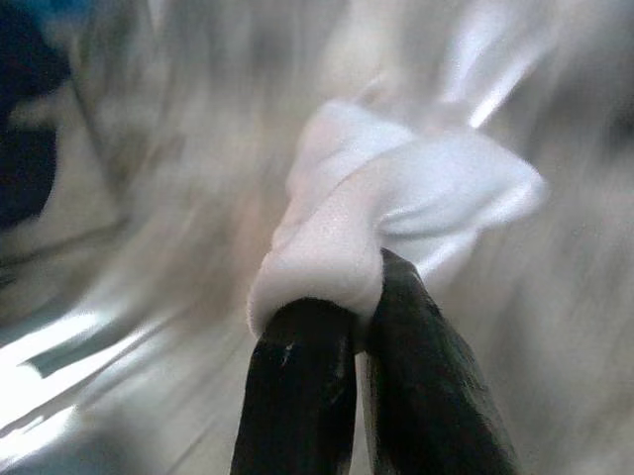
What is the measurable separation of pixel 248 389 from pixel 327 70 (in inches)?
34.01

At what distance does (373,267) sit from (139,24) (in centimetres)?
116.9

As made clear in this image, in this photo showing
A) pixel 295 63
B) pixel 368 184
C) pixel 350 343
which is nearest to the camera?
pixel 350 343

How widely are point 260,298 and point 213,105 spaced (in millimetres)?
983

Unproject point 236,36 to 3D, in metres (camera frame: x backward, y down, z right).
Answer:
(-0.896, -0.450, -0.187)

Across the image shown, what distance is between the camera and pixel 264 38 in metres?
0.872

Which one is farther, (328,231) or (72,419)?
(72,419)

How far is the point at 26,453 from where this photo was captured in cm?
83.7

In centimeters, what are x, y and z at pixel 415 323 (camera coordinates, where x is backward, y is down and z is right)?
(-6.2, 1.3, 1.5)

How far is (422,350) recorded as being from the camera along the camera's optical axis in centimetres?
5.9

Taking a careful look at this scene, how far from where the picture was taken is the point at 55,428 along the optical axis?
2.882ft

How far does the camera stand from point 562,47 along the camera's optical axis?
0.634m

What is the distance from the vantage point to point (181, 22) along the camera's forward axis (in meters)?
0.943

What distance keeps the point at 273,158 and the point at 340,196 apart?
859 mm

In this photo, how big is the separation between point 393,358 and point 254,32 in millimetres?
956

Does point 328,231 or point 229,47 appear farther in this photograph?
point 229,47

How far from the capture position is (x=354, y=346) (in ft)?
0.210

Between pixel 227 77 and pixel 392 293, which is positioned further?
pixel 227 77

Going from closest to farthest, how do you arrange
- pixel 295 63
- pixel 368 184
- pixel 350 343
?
pixel 350 343 → pixel 368 184 → pixel 295 63

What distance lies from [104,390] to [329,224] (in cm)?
103.5

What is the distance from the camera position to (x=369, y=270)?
66 millimetres

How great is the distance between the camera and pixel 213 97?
95.9cm

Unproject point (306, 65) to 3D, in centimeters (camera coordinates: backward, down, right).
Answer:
(-85.3, -36.4, -2.8)
